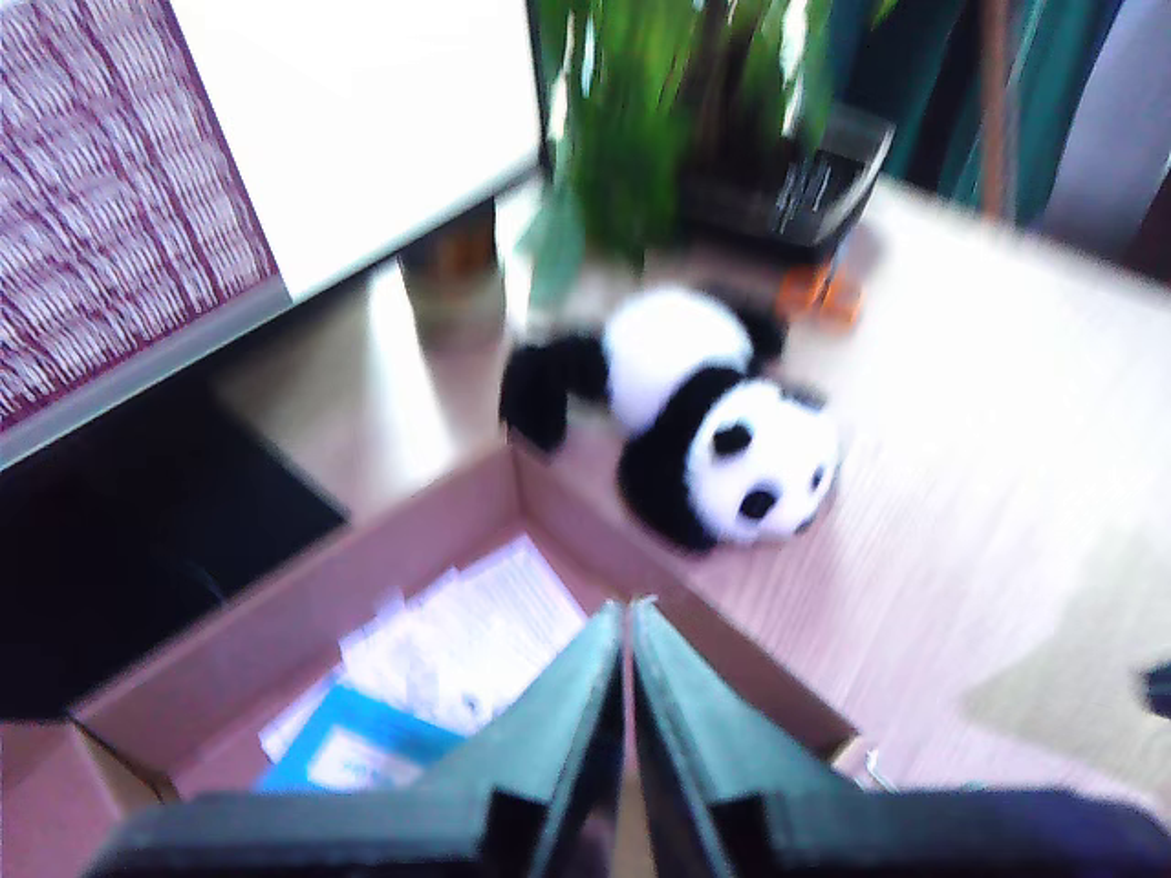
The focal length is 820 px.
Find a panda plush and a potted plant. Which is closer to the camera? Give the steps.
Panda plush: at (729, 456), depth ≈ 39.0 cm
Potted plant: at (698, 123), depth ≈ 53.8 cm
Depths: 39.0 < 53.8
Answer: panda plush
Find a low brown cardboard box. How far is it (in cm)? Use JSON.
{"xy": [180, 717], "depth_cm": 33.1}
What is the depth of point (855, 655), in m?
0.381
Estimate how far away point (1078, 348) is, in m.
0.519
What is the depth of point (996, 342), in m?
0.523
